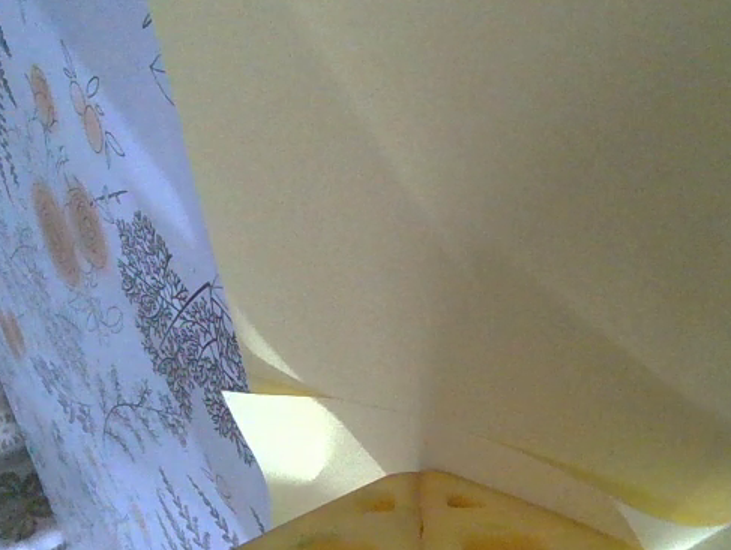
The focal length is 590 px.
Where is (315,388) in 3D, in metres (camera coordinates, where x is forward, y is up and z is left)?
(0.108, -0.021, 0.009)

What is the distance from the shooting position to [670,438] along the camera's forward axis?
0.188 ft

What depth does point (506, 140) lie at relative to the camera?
62 millimetres

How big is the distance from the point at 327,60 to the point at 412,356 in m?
0.043

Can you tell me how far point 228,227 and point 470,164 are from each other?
0.203ft

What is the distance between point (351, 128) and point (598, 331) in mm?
42

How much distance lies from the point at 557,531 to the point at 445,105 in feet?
0.171

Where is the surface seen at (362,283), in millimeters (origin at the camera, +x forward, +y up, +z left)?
(89, -1, 0)

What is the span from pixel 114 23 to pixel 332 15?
7.4 cm

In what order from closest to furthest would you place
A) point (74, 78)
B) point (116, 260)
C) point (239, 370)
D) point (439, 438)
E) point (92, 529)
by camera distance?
1. point (439, 438)
2. point (239, 370)
3. point (74, 78)
4. point (116, 260)
5. point (92, 529)

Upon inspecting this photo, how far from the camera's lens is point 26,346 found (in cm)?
35.4

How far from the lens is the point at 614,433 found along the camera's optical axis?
62mm

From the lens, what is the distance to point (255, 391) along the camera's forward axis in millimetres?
125

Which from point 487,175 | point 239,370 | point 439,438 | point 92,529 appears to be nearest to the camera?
point 487,175

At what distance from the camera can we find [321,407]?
0.108 meters

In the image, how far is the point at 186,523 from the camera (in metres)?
0.210

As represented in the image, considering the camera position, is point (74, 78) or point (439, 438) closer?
point (439, 438)

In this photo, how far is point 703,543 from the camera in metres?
0.058

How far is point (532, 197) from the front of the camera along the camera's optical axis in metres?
0.062

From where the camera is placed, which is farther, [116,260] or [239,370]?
[116,260]

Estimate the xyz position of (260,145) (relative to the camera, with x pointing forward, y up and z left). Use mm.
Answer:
(98, 21, 17)

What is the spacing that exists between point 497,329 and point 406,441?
0.031m

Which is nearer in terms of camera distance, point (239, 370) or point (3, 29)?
point (239, 370)
